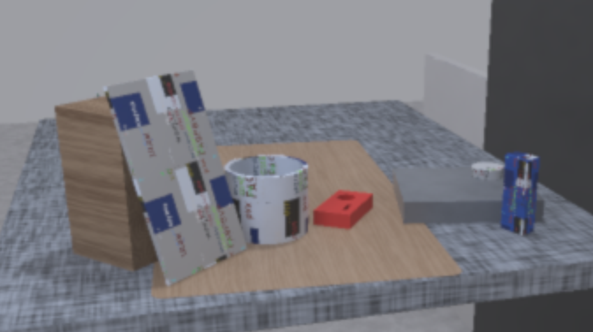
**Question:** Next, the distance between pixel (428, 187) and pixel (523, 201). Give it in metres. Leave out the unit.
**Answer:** 0.12

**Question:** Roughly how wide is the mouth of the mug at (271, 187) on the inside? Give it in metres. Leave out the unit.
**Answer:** 0.07

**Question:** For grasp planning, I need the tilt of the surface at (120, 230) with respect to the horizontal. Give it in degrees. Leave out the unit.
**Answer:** 90

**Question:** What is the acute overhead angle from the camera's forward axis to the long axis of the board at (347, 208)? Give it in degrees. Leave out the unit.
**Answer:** 24

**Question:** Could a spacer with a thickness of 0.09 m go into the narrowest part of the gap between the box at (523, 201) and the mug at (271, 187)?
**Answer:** Yes.

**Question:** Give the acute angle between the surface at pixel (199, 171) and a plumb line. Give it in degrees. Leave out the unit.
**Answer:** 18

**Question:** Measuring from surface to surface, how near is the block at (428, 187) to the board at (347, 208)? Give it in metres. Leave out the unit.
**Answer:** 0.03

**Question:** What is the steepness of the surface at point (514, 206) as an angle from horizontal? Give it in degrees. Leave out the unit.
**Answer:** 90

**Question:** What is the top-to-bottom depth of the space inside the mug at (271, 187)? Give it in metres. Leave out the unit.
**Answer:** 0.06

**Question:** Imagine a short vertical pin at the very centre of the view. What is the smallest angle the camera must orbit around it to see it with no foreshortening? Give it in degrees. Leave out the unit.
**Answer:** 16

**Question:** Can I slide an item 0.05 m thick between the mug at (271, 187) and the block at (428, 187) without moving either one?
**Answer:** Yes.

